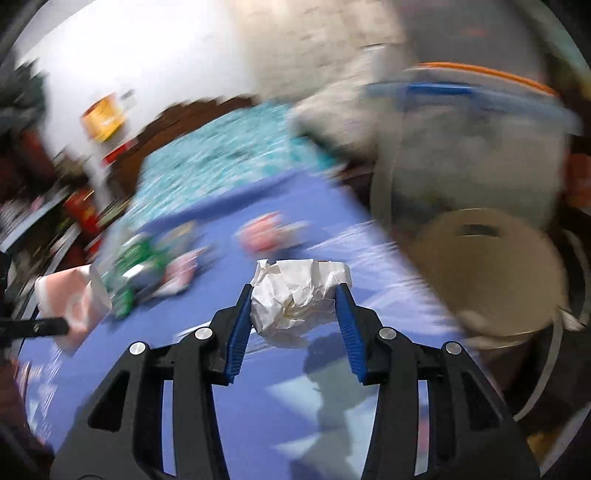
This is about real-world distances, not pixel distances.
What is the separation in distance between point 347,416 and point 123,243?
42.4 cm

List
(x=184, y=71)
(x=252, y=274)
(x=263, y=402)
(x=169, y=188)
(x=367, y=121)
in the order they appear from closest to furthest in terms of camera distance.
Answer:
(x=263, y=402) < (x=252, y=274) < (x=367, y=121) < (x=169, y=188) < (x=184, y=71)

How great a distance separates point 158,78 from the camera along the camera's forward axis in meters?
1.59

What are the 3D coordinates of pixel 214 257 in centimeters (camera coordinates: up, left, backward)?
(-3.5, 13.5, -36.6)

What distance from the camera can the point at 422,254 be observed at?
26.1cm

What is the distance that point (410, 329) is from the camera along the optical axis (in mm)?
164

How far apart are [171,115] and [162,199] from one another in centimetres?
152.9

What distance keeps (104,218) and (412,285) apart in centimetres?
233.5

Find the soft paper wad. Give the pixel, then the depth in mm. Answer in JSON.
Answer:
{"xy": [296, 299], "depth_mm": 108}

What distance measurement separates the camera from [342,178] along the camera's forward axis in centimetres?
57.5

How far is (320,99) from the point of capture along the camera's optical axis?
582 millimetres

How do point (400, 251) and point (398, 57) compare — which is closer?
point (400, 251)

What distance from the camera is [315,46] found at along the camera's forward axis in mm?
1158

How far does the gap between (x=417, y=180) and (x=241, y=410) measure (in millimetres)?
510

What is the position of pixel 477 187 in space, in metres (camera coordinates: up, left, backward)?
(0.089, -0.328, -0.305)

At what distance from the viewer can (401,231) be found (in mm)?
613

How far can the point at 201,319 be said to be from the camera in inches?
9.90

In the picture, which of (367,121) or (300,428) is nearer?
(300,428)
